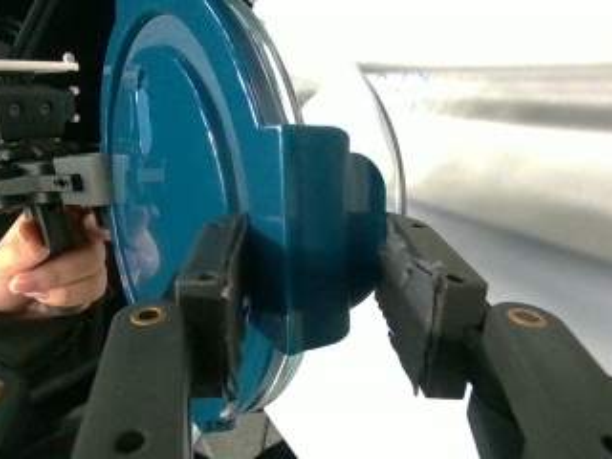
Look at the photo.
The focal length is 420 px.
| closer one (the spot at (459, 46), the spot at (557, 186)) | The spot at (557, 186). |
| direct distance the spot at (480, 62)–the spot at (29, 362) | 456 millimetres. |
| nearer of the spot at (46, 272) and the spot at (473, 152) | The spot at (46, 272). |
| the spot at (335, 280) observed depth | 93 millimetres. |
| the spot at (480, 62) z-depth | 376 millimetres. |
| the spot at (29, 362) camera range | 314 millimetres. |
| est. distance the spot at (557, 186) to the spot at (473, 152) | 74 millimetres. |
